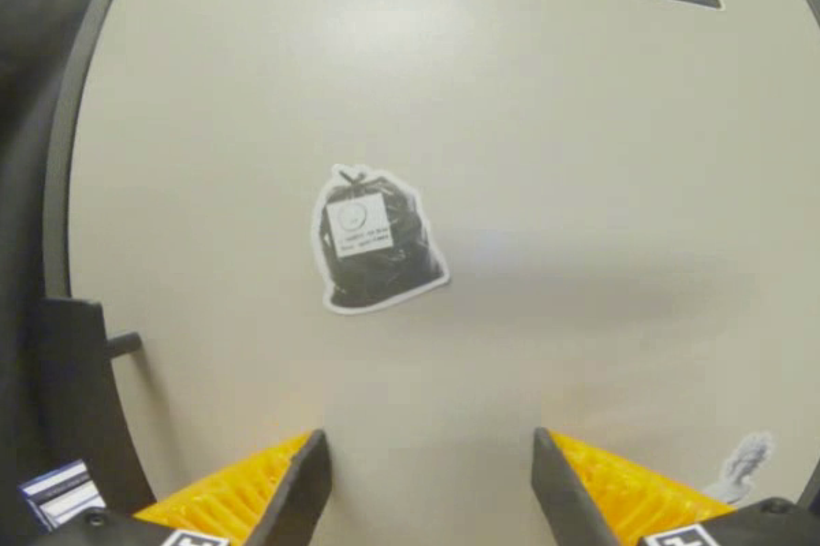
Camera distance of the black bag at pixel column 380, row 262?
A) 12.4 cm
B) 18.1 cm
A)
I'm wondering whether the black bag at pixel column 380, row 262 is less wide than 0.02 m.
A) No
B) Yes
A)
